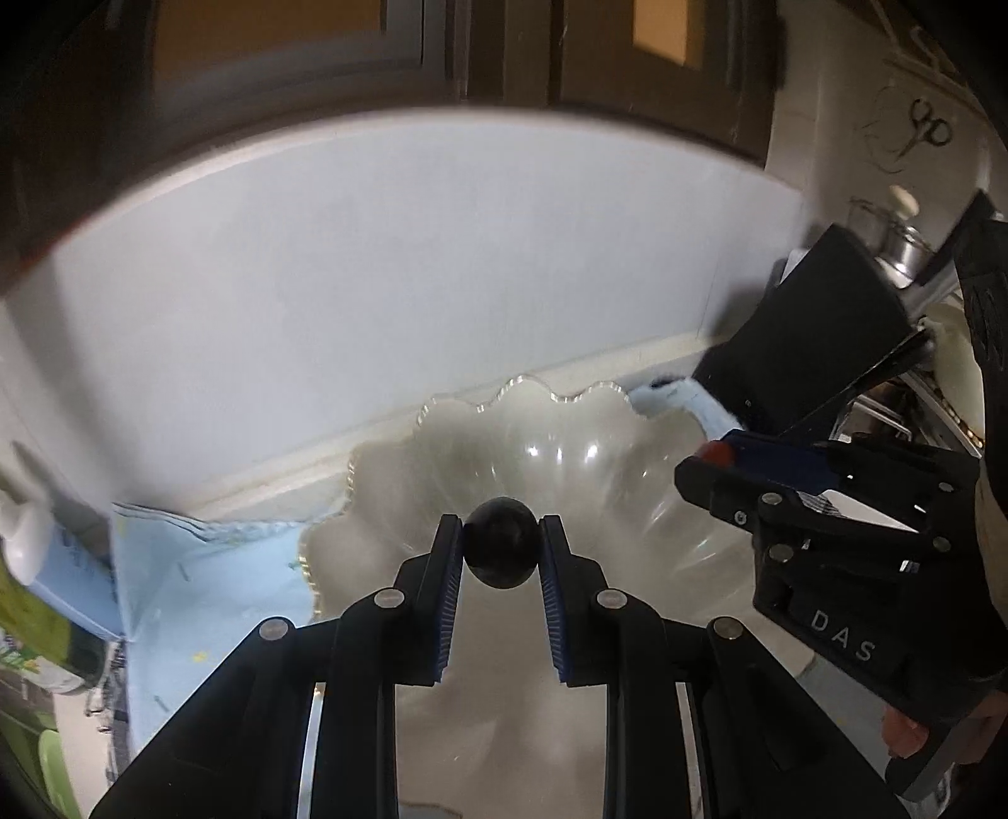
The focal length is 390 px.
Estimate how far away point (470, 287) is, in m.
0.221
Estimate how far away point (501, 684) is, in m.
0.179
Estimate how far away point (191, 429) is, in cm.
18.2
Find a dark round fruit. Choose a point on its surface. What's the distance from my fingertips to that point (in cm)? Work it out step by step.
Where the fingertips would meet: pixel (498, 529), depth ≈ 13.1 cm
Dark round fruit: pixel (502, 548), depth ≈ 11.1 cm
Forward = object depth - fingertip depth = 11.1 - 13.1 = -2.0 cm
Right of the fingertips ≈ 0.1 cm
Down from the fingertips ≈ 0.1 cm
Total distance = sqrt(forward^2 + right^2 + down^2) = sqrt((-2.0)^2 + 0.1^2 + 0.1^2) = 2.0 cm
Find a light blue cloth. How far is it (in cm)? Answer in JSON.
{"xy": [208, 567], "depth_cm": 20.5}
